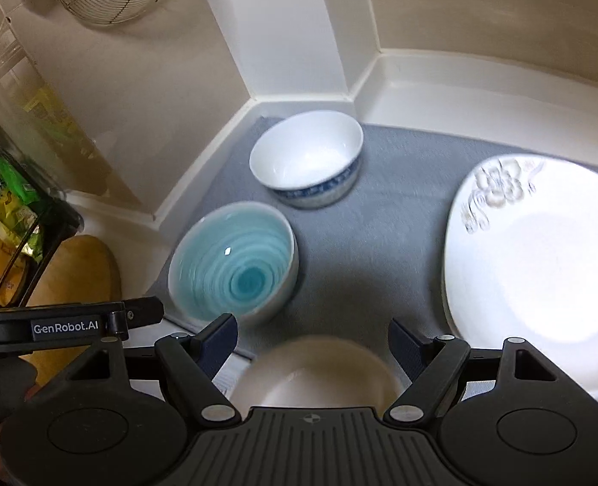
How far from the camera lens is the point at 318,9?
0.27 meters

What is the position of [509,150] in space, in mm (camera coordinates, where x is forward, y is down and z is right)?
(286, -102, 230)

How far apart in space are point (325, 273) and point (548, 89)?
0.40 m

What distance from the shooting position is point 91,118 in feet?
0.75

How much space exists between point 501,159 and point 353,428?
0.28 m

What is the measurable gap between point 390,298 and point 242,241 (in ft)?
0.50

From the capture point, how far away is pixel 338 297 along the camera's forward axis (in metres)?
0.27

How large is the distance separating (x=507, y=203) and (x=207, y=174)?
12.58 inches

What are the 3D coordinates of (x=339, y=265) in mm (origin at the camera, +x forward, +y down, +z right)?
(281, 20, 36)

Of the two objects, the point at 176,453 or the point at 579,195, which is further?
the point at 579,195

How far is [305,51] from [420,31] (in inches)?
7.23

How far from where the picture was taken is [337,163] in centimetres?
33.5

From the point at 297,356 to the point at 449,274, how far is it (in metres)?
0.12

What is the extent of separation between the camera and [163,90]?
0.29m

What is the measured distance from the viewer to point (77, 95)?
0.683 ft

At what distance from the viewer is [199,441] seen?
0.05m

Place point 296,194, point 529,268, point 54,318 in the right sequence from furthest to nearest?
point 296,194 → point 529,268 → point 54,318

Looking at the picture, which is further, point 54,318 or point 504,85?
point 504,85

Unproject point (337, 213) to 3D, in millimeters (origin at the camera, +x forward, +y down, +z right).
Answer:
(314, -29, 38)

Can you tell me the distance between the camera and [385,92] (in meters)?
0.42

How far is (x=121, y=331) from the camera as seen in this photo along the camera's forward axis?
0.510 feet

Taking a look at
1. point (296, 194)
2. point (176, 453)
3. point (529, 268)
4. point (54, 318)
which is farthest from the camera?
point (296, 194)

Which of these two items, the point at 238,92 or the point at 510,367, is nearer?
the point at 510,367
